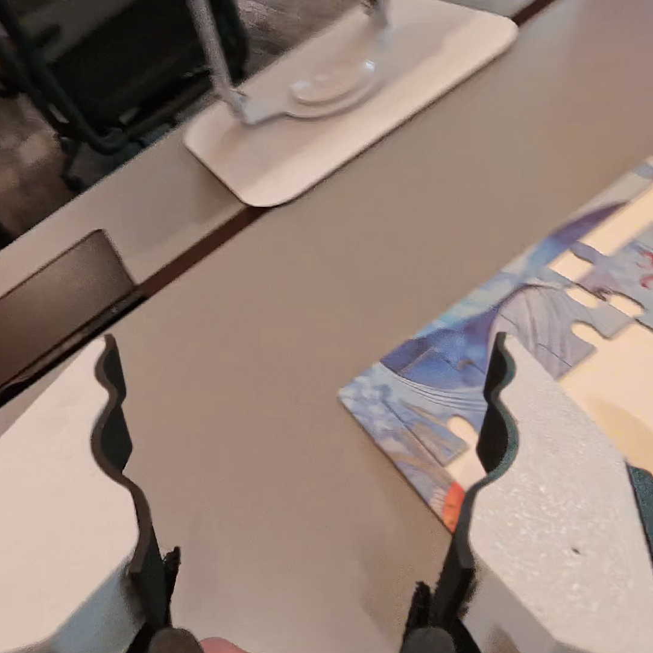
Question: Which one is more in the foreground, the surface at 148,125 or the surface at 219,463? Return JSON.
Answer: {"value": "surface at 219,463"}

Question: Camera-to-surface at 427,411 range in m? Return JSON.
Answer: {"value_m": 0.214}

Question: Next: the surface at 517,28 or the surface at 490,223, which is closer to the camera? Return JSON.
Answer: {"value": "surface at 490,223"}

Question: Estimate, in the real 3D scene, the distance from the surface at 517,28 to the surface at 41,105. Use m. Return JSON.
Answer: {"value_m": 1.253}

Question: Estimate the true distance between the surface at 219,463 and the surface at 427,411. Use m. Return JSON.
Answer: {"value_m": 0.102}

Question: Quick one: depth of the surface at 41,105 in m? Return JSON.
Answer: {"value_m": 1.238}

